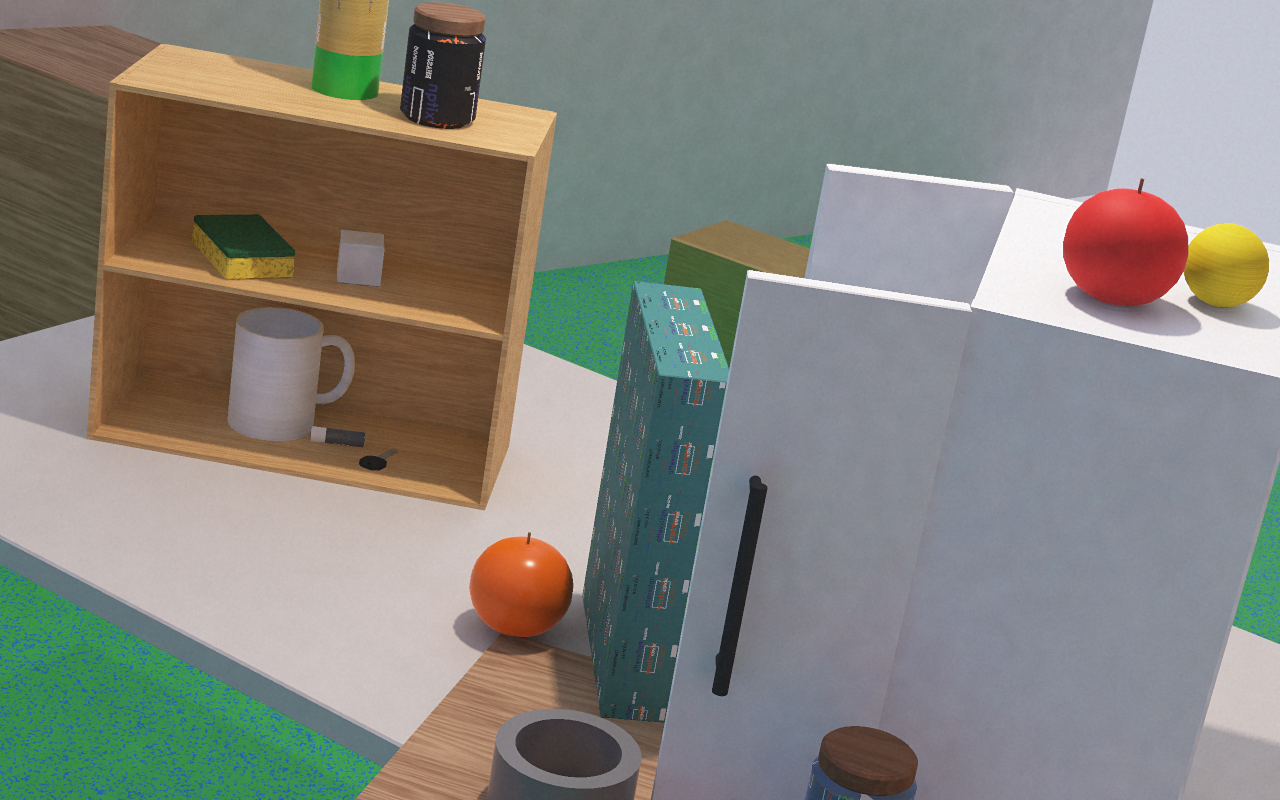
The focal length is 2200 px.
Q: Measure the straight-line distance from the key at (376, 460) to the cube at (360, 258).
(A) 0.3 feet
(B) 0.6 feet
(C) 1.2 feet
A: (B) 0.6 feet
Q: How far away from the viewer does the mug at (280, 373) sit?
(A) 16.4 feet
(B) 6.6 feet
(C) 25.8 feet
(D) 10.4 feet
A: (B) 6.6 feet
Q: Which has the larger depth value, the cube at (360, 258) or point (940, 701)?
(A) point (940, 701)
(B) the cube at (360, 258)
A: (B) the cube at (360, 258)
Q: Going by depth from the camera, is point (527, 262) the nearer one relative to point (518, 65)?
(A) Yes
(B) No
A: (A) Yes
